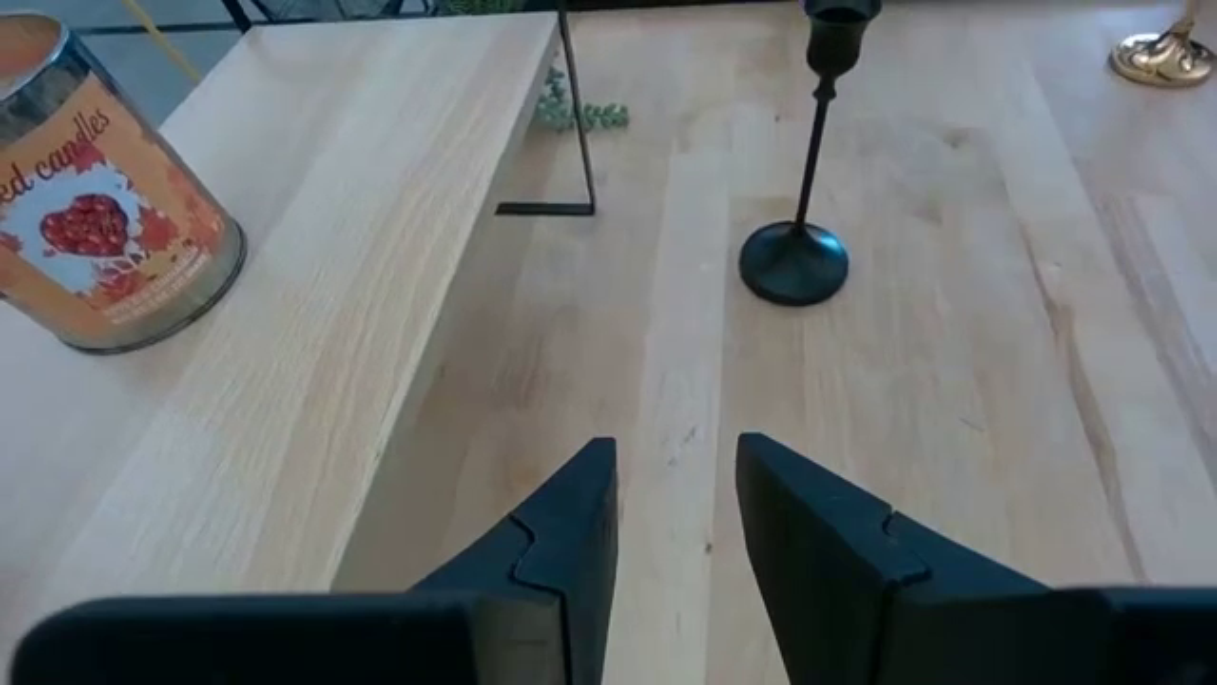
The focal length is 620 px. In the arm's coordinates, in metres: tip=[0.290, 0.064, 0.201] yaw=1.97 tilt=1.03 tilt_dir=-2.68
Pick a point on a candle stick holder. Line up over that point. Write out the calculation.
Candle stick holder: at (792, 255)
Spot straight below the gripper: below the image
Gap right in the image ≈ 0.082 m
Gap up in the image ≈ 0.239 m
Image right, in the arm's axes = (cos(yaw), sin(yaw)) = (cos(1.97), sin(1.97)) = (-0.389, 0.921)
Image up, in the arm's axes = (-sin(yaw), cos(yaw)) = (-0.921, -0.389)
Move = gap right · image right + gap up · image up = 0.082 · (-0.389, 0.921) + 0.239 · (-0.921, -0.389) = (-0.252, -0.017) m
New position = tip + move = (0.290, 0.064) + (-0.252, -0.017) = (0.038, 0.047) m
Length of the move = √((-0.252)² + (-0.017)²) = 0.253 m
Lined up already (within 0.02 m)? 0.253 ≥ 0.02, so no
